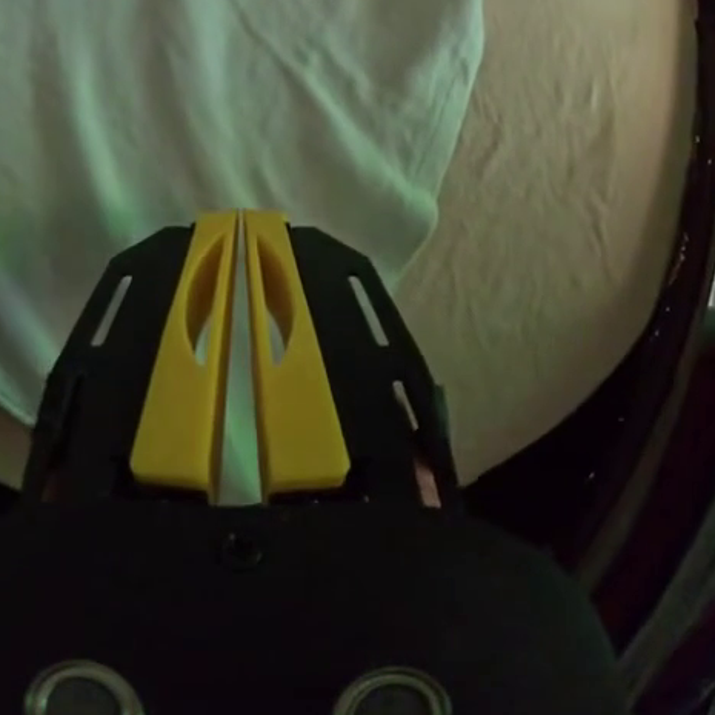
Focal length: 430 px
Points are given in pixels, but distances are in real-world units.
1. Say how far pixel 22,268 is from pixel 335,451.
15 centimeters
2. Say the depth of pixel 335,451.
7 centimeters
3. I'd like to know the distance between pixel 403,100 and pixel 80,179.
15 centimeters
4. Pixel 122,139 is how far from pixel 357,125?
10 centimeters
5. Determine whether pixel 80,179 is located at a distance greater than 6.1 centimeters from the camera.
yep
